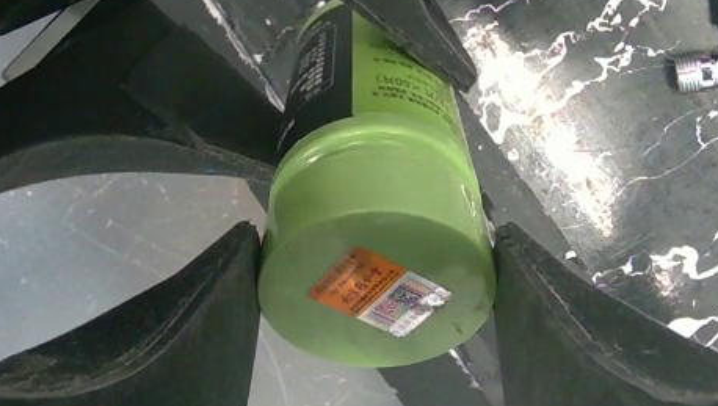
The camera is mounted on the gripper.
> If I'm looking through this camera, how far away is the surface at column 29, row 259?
56.0 centimetres
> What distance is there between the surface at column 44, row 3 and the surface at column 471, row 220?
8.7 centimetres
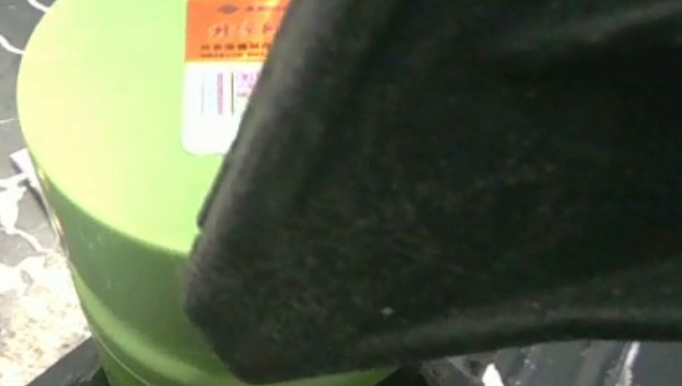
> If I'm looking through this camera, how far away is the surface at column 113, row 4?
8.2 centimetres
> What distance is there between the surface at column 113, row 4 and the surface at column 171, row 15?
0.6 centimetres
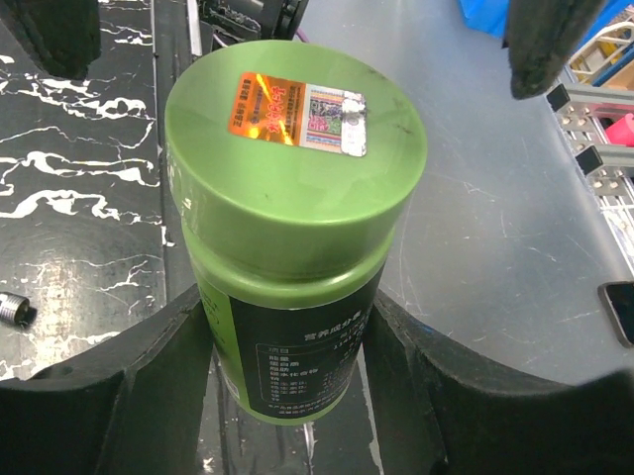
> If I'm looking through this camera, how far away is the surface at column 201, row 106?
7.7 centimetres
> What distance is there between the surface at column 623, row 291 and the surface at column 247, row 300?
55.9 centimetres
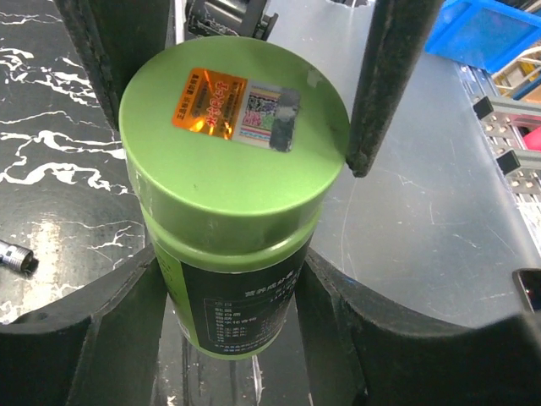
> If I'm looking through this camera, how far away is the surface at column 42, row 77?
39.0 centimetres
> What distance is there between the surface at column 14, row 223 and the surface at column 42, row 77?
18.0 centimetres
